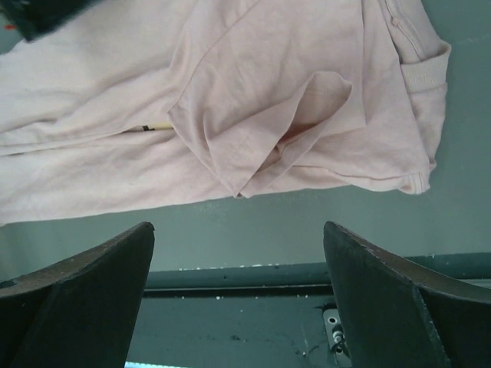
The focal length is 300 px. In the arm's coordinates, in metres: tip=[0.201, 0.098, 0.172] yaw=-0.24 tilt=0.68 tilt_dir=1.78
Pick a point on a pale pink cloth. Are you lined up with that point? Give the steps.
Pale pink cloth: at (284, 95)
Spot straight below the gripper: (291, 168)
Offset right in the picture ≈ -0.009 m
Offset up in the picture ≈ 0.067 m
Picture right, in the arm's axes = (cos(yaw), sin(yaw)) = (cos(-0.24), sin(-0.24)) = (0.971, -0.238)
Picture up, in the arm's axes = (-sin(yaw), cos(yaw)) = (0.238, 0.971)
Move = offset right · picture right + offset up · picture up = -0.009 · (0.971, -0.238) + 0.067 · (0.238, 0.971) = (0.007, 0.067) m
New position = tip + move = (0.201, 0.098) + (0.007, 0.067) = (0.208, 0.165) m
Length of the move = √(0.007² + 0.067²) = 0.067 m
Lined up (within 0.02 m)? 0.067 ≥ 0.02, so no
